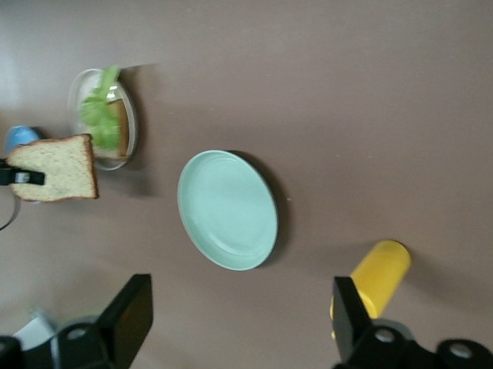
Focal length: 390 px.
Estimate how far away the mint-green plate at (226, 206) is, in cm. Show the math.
Real size ~ 19.9 cm
Edges: (199, 153), (256, 266)
Size in pixels = sqrt((256 - 199)**2 + (266 - 153)**2) = 127 px
Depth = focal length * real size / size in pixels = 390 * 19.9 / 127 = 61.1 cm
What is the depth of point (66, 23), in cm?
79.0
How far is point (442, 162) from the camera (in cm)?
43.4
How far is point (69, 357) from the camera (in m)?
0.100
